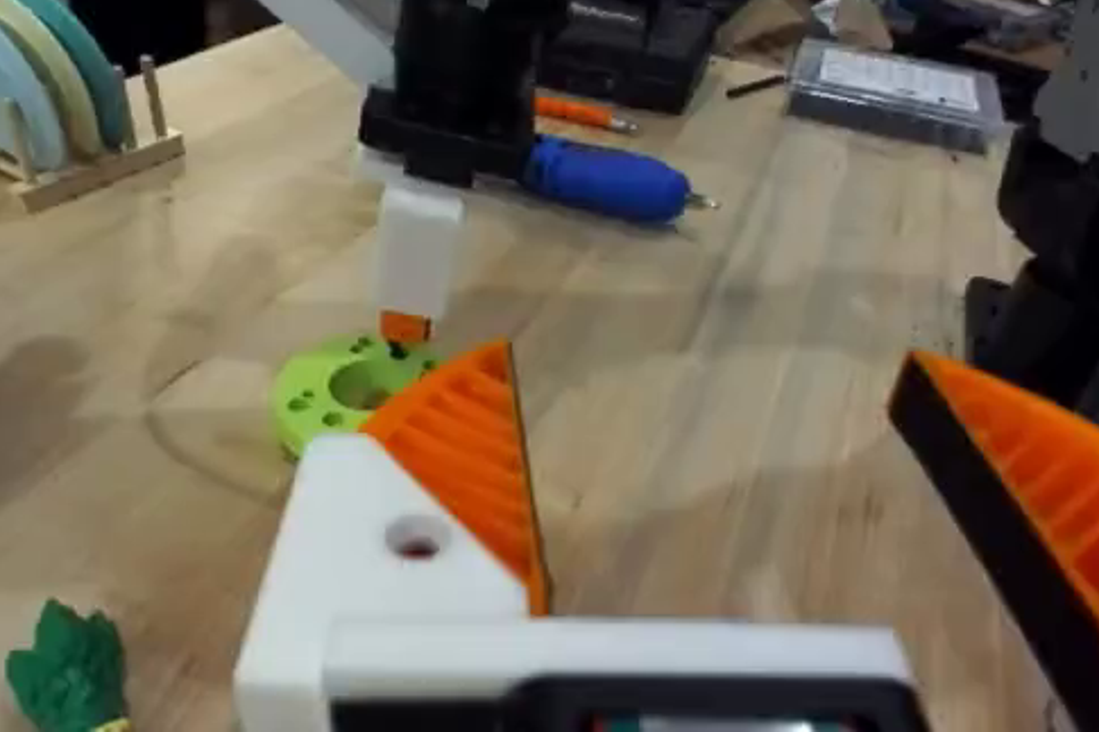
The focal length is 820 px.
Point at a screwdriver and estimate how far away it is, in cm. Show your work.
Pixel: (608, 180)
Endpoints: (615, 215), (631, 152)
Span in pixels = √((631 - 615)² + (215 - 152)²) = 65 px
True span ≈ 4.6 cm
Distance = focal length · true span / span in pixels = 820 · 4.6 / 65 = 58.0 cm
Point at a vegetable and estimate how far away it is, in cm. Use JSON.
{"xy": [73, 667], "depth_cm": 26.7}
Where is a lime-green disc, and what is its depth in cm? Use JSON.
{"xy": [345, 388], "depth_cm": 41.0}
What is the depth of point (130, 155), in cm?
58.3
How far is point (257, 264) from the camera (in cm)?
51.2
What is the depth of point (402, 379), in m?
0.412
